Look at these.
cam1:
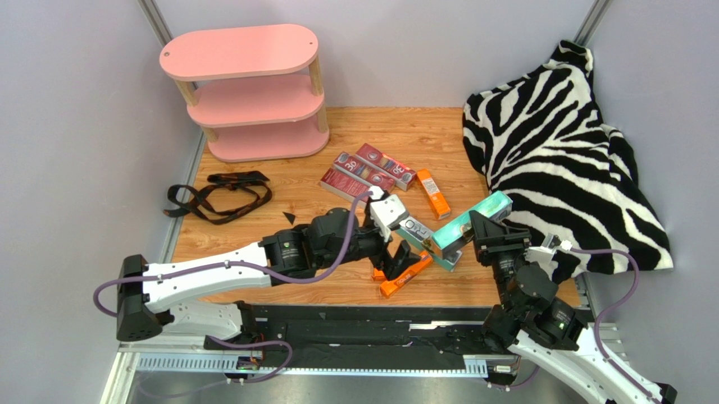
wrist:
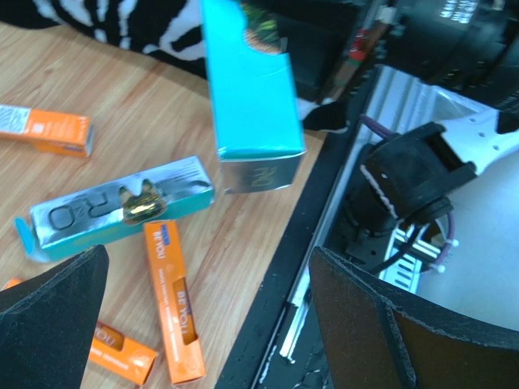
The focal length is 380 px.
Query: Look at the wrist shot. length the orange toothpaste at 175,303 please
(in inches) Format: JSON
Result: {"answer_in": 6.2}
